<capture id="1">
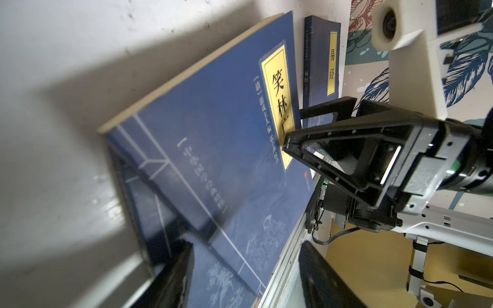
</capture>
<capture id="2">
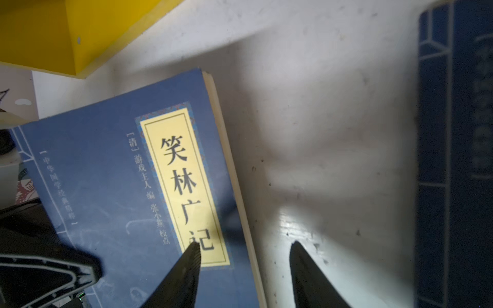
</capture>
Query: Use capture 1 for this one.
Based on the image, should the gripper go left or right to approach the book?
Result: right
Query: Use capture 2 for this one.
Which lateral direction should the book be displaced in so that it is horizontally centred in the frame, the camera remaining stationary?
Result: right
